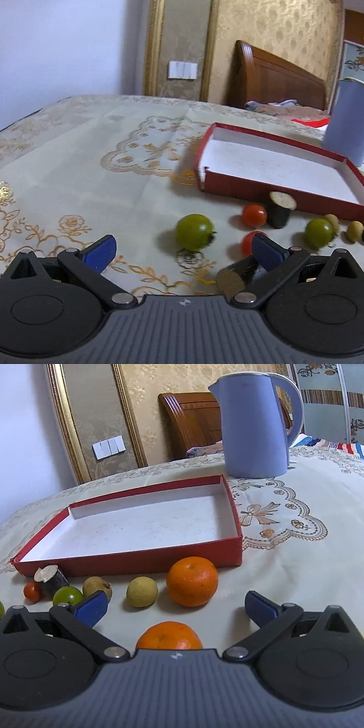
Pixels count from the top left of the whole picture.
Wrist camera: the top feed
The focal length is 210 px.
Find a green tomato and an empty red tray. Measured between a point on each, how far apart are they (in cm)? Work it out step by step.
Green tomato: pixel (194, 232), depth ≈ 17.3 cm
Empty red tray: pixel (231, 190), depth ≈ 24.7 cm
Offset in the image plane ≈ 5.8 cm
Depth offset = 24.7 − 17.3 = 7.4 cm
Straight-line distance = √(offset in the image plane² + depth offset²) = √(5.8² + 7.4²) = 9.4 cm
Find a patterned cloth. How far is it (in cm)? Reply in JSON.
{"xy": [74, 173], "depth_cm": 26.5}
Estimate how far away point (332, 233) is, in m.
0.184
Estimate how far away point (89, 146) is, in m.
0.336
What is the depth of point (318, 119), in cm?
136.0
